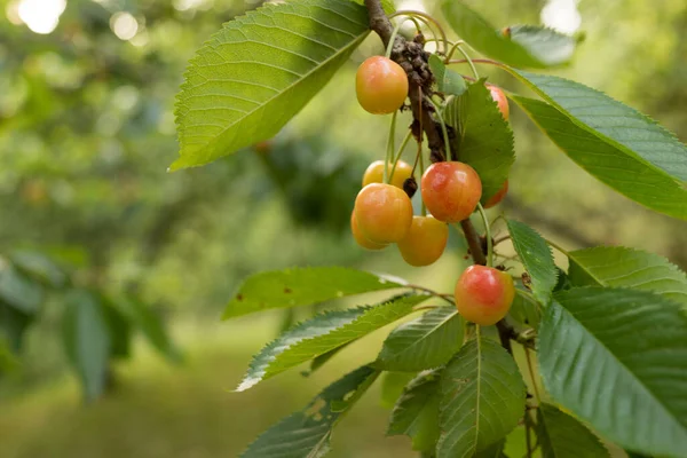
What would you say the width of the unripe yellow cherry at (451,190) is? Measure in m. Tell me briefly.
The unripe yellow cherry at (451,190) is approximately 0.020m in width.

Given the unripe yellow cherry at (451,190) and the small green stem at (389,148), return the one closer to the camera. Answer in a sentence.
Depth-wise, of the unripe yellow cherry at (451,190) and the small green stem at (389,148), the nearer is the unripe yellow cherry.

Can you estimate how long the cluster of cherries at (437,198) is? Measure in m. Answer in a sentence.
Along its longest axis, the cluster of cherries at (437,198) measures 0.091m.

